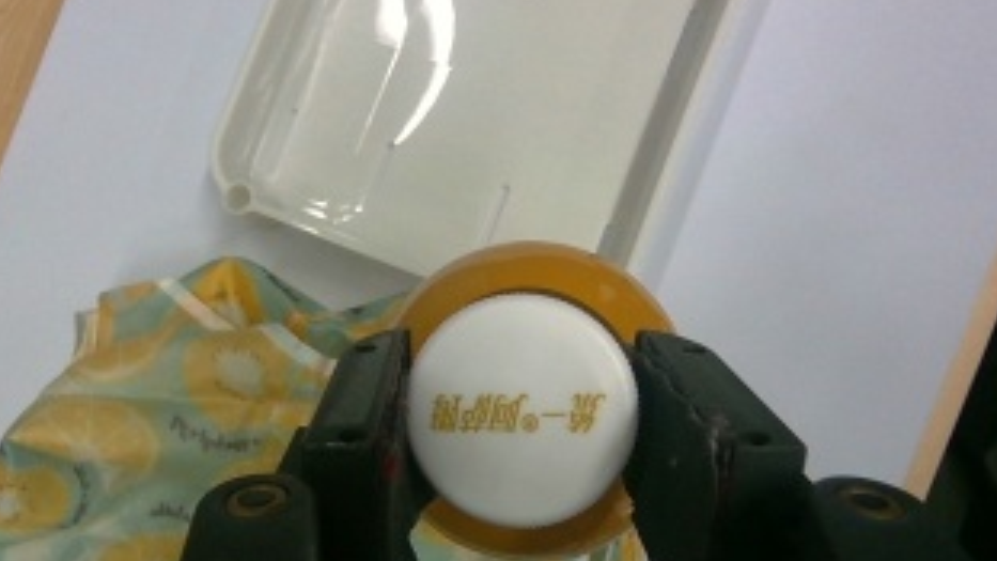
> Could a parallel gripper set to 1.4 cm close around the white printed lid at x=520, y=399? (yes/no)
No
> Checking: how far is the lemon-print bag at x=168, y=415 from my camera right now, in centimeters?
27.2 cm
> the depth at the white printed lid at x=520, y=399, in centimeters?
9.5 cm
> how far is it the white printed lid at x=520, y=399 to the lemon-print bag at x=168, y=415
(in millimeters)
215 mm
